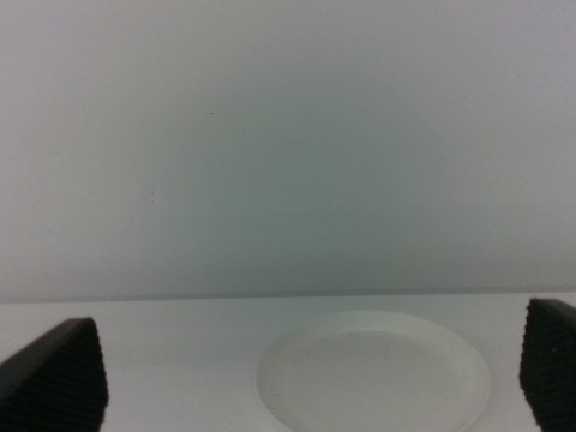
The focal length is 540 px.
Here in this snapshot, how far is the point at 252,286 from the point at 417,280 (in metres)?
0.202

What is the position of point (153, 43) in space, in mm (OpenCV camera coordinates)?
(-145, -184, 584)

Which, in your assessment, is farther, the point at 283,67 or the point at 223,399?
the point at 283,67

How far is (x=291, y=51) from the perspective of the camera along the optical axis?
580mm

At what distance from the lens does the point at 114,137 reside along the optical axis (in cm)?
62.0

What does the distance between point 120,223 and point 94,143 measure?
0.100 metres

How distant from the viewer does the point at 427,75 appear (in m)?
0.583

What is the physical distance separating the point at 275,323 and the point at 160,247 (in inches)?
7.32

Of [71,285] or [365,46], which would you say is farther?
[71,285]

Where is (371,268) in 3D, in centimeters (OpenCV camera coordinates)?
(10.2, 6.4, 66.0)

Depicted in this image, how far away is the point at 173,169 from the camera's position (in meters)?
0.630

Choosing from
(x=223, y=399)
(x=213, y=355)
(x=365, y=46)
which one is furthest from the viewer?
(x=365, y=46)

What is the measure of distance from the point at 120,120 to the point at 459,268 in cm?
43.2

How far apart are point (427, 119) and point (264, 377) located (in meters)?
0.327

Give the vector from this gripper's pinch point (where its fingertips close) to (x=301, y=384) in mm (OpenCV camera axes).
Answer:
(5, 112, 347)

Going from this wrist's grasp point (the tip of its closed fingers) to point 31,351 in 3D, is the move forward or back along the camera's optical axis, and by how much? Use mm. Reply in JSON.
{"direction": "back", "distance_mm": 18}

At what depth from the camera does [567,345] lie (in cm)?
10.0

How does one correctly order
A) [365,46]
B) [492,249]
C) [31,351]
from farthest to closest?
[492,249]
[365,46]
[31,351]

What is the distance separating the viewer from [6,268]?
68.2 centimetres

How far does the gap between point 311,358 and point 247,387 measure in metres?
0.070

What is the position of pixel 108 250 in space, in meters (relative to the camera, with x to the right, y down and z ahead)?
(-0.221, 0.042, 0.668)

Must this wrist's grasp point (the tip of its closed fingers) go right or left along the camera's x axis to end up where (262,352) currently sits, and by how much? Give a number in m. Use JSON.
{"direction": "left", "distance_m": 0.032}

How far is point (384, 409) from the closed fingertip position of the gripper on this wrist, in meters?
0.341

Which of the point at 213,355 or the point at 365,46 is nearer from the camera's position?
the point at 213,355

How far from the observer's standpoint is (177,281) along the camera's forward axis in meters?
0.677

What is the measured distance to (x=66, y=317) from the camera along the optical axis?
596mm

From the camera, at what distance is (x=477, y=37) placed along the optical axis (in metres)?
0.568
